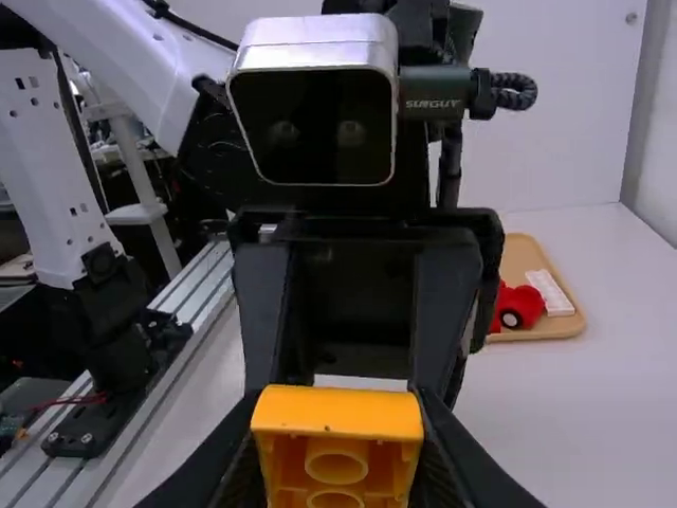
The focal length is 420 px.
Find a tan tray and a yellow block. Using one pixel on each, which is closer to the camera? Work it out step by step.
Tan tray: at (523, 253), depth ≈ 65.4 cm
Yellow block: at (336, 449), depth ≈ 7.5 cm
Comparison: 7.5 < 65.4
Closer: yellow block
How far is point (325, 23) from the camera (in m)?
0.101
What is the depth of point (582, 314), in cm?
49.9
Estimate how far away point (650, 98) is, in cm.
68.8
